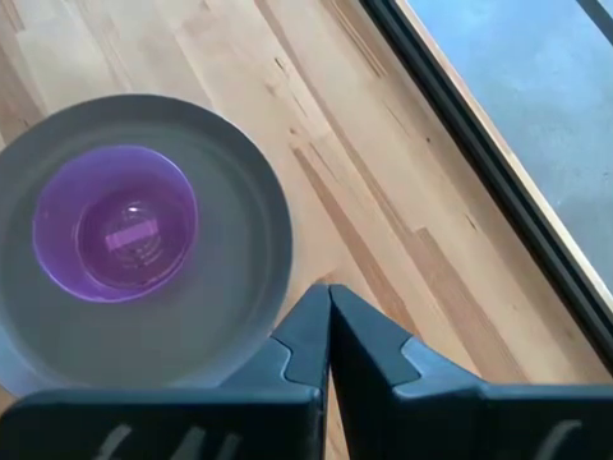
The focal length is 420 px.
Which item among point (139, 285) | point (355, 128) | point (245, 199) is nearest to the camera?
point (139, 285)

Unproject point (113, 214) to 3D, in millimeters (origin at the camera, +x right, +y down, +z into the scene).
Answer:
(-166, -14, 348)

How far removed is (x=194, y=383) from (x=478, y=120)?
336mm

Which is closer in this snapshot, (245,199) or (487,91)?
(245,199)

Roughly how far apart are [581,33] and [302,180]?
1.633m

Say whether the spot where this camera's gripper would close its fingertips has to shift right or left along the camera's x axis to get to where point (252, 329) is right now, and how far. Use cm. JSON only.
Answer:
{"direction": "left", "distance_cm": 5.1}

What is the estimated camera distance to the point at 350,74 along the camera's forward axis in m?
0.407

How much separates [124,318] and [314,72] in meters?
0.283

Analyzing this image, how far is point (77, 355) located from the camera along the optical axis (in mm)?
316

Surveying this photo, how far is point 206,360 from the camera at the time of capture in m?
0.327

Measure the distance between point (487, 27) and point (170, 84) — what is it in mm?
1441

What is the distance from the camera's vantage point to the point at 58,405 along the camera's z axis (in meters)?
0.034

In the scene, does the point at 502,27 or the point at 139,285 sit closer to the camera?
the point at 139,285

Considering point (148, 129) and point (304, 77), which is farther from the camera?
point (304, 77)

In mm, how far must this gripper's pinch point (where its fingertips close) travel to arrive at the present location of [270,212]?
256

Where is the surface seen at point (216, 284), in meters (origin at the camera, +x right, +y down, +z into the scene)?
(-0.075, 0.045, 0.343)

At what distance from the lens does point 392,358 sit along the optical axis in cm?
6.8

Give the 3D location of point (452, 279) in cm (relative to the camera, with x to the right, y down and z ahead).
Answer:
(12.7, 4.3, 36.6)

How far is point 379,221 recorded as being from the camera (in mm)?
372

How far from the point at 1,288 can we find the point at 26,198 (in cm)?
7.5

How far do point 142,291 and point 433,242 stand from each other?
0.825ft

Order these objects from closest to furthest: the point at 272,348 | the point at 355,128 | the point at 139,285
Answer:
the point at 272,348 < the point at 139,285 < the point at 355,128

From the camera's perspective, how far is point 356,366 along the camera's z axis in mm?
77

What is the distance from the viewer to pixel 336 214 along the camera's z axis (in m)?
0.370

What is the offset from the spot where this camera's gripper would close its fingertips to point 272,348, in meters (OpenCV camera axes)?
(-0.012, 0.001, -0.039)

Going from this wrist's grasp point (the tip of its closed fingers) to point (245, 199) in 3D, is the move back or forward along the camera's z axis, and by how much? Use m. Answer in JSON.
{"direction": "forward", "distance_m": 0.254}

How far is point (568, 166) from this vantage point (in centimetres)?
136.7
